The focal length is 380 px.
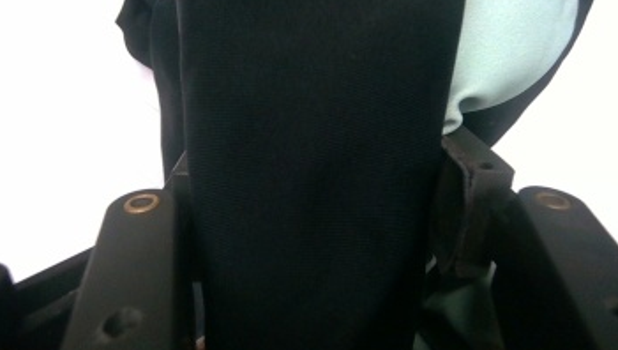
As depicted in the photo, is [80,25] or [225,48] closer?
[225,48]

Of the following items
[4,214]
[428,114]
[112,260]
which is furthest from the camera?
[4,214]

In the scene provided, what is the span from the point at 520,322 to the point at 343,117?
0.05 meters

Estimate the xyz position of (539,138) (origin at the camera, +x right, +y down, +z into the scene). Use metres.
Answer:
(0.125, -0.020, 0.206)

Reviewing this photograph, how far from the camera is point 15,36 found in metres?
0.19

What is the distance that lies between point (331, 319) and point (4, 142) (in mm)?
197

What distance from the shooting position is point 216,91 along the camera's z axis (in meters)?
0.07

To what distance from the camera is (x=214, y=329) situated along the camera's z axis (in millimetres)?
84

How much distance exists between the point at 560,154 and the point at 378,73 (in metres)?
0.18

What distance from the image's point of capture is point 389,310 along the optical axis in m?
0.09

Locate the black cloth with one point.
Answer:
(313, 172)

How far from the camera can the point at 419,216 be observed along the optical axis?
0.09m

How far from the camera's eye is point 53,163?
192 mm

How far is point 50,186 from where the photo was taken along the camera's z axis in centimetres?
19.2

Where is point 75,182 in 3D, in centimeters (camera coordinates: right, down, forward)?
(-11.8, 0.4, 19.3)

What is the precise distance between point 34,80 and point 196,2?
0.17 m

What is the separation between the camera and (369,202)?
0.08 metres
